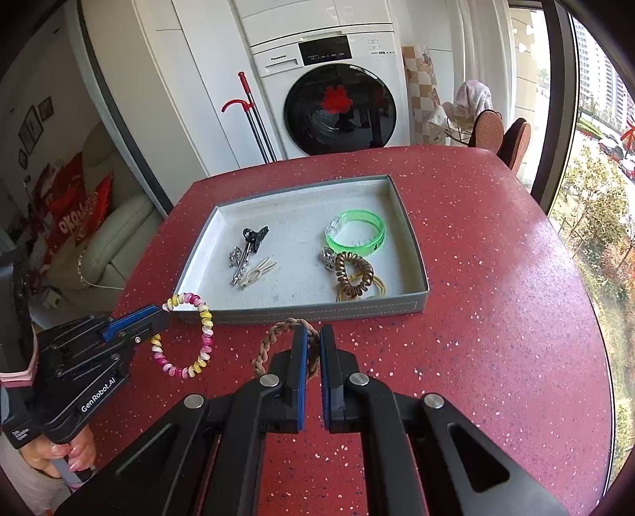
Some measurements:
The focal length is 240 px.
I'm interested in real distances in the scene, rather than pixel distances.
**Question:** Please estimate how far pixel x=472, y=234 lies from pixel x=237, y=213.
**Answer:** roughly 36.3 cm

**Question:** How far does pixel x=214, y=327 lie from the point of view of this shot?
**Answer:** roughly 27.4 cm

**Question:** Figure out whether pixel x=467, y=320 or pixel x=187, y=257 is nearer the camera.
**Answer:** pixel x=467, y=320

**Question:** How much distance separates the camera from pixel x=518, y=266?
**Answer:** roughly 22.1 cm

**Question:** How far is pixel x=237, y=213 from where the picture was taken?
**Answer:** roughly 39.4 cm

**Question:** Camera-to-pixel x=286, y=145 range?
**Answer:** roughly 104.6 cm

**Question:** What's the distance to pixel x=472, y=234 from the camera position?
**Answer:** roughly 26.9 cm

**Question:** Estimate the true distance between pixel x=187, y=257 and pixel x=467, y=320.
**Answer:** roughly 41.2 cm

